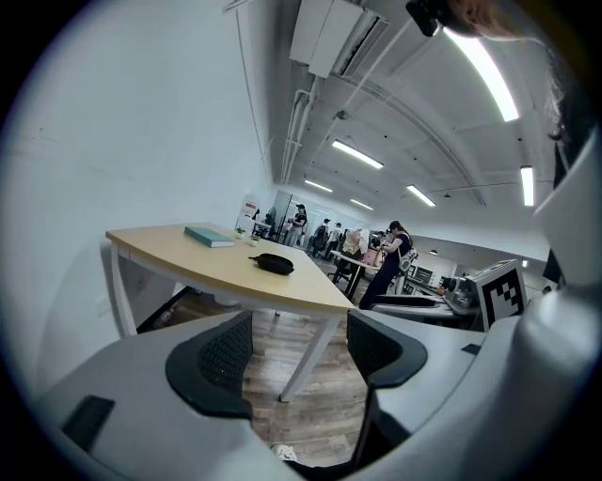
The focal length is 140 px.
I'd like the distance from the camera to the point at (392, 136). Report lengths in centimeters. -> Its depth is about 254.8 cm.
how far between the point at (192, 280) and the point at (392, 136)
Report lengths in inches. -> Roughly 164.9 in.
